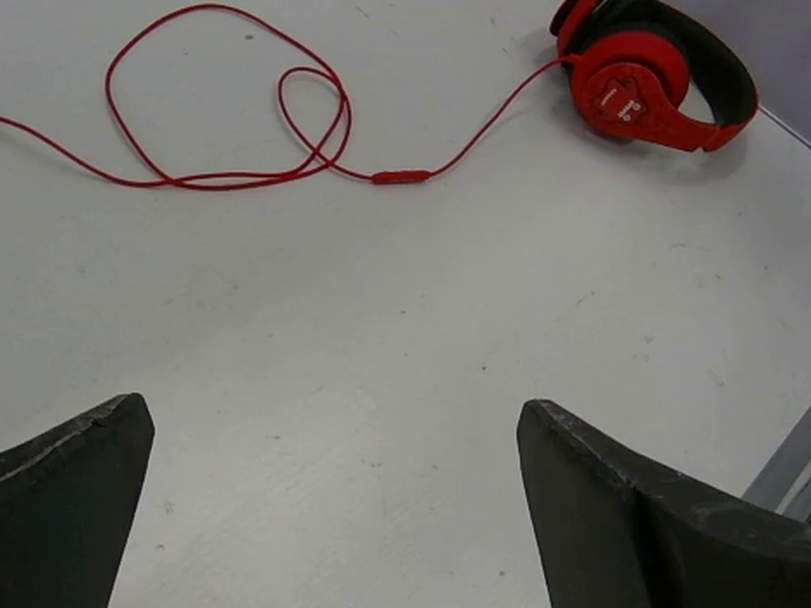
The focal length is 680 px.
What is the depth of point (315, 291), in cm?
42.2
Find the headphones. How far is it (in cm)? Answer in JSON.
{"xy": [634, 54], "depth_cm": 50.4}
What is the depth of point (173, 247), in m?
0.416
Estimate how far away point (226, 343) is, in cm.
39.0
